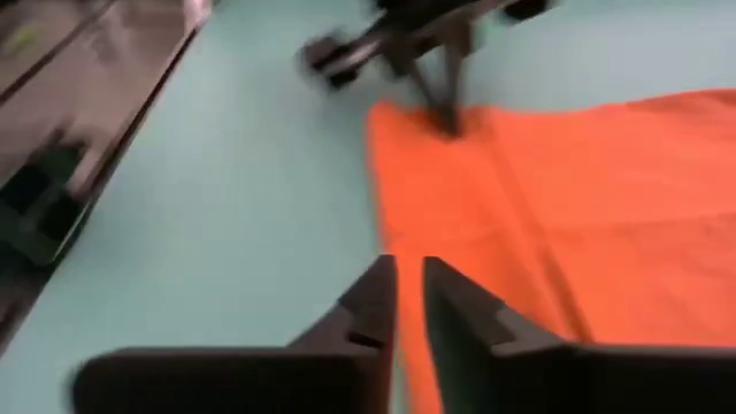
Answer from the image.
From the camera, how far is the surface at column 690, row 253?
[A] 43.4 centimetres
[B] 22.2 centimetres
[B] 22.2 centimetres

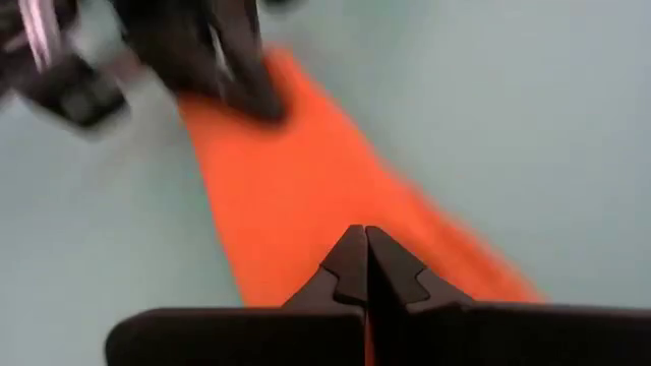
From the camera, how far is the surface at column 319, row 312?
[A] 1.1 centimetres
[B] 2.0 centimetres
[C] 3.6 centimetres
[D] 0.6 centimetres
[C] 3.6 centimetres

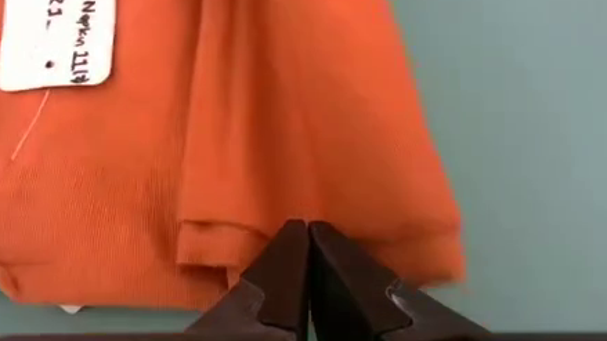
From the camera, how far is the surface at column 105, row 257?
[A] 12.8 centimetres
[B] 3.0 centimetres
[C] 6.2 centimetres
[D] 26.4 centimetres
[A] 12.8 centimetres

